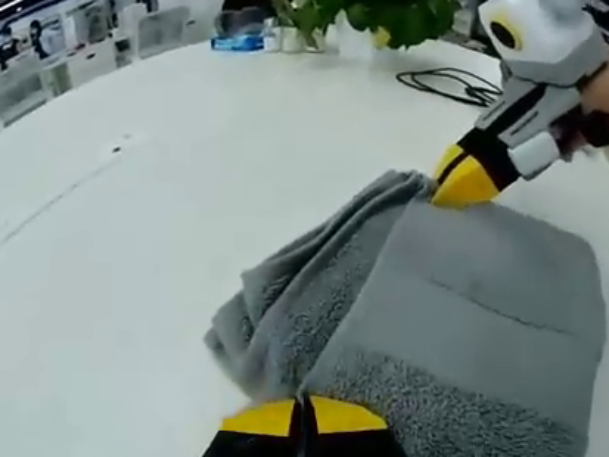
Between the grey towel at 447,328 and the round white counter at 80,270, what's closest to the camera?
Answer:
The grey towel.
Between the surface at 415,288 and the surface at 482,168, what's closest to the camera?
Answer:
The surface at 415,288.
Between the surface at 469,103 and the surface at 241,170, what's closest to the camera?
Answer:
The surface at 241,170.
